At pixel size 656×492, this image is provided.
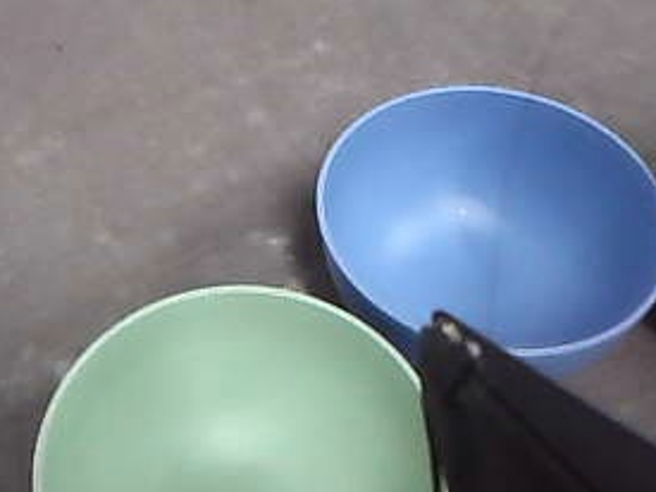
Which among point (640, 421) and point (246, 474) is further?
point (640, 421)

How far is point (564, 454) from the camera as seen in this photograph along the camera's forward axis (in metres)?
0.10

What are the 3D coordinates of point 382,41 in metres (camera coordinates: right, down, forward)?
(0.033, -0.121, 0.641)

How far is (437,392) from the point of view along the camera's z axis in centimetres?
13.2

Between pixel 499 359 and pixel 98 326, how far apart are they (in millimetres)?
412

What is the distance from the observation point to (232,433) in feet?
1.54

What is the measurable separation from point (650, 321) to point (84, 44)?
0.34m

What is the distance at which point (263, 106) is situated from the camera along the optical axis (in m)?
0.60

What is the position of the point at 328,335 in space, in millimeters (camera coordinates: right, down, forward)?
(0, 36, 443)

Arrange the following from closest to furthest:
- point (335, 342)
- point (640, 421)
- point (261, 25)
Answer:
point (335, 342) < point (640, 421) < point (261, 25)

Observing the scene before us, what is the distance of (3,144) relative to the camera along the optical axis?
22.63 inches

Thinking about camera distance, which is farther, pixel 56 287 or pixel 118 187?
pixel 118 187

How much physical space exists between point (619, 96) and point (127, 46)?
0.28 metres

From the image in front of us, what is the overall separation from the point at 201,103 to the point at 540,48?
20.2 centimetres

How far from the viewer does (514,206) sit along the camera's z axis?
542mm

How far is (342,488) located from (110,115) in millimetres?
253

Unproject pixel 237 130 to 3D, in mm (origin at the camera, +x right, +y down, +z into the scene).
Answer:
(-49, -64, 593)

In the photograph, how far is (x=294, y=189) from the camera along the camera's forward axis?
0.57m

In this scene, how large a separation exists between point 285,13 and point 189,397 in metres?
0.28

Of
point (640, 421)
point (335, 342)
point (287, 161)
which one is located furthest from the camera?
point (287, 161)

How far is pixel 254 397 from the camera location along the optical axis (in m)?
0.47

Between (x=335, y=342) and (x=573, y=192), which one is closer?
(x=335, y=342)

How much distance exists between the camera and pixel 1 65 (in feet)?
2.01
